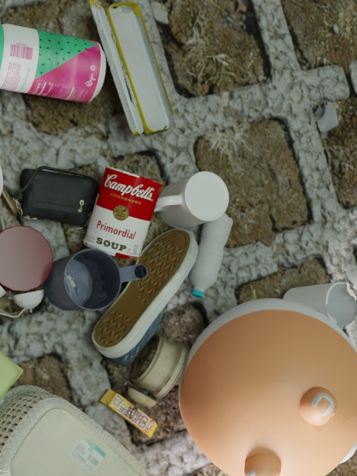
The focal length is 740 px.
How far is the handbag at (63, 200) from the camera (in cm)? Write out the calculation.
Endpoints: (19, 185), (96, 199)
Physical size ≈ 11.2 cm
Size in the image = √((96 − 19)² + (199 − 185)²) = 78 px
Distance = focal length × physical size ÷ size in the image = 740 × 11.2 ÷ 78 = 106.3 cm
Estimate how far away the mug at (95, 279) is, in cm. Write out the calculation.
Endpoints: (48, 277), (144, 277)
Physical size ≈ 13.7 cm
Size in the image = 144 − 48 = 96 px
Distance = focal length × physical size ÷ size in the image = 740 × 13.7 ÷ 96 = 105.6 cm
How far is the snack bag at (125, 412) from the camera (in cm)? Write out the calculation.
Endpoints: (104, 393), (155, 432)
Physical size ≈ 9.5 cm
Size in the image = √((155 − 104)² + (432 − 393)²) = 64 px
Distance = focal length × physical size ÷ size in the image = 740 × 9.5 ÷ 64 = 109.8 cm
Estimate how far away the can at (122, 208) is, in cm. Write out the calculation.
Endpoints: (136, 174), (110, 255)
Physical size ≈ 12.3 cm
Size in the image = √((136 − 110)² + (255 − 174)²) = 85 px
Distance = focal length × physical size ÷ size in the image = 740 × 12.3 ÷ 85 = 107.1 cm
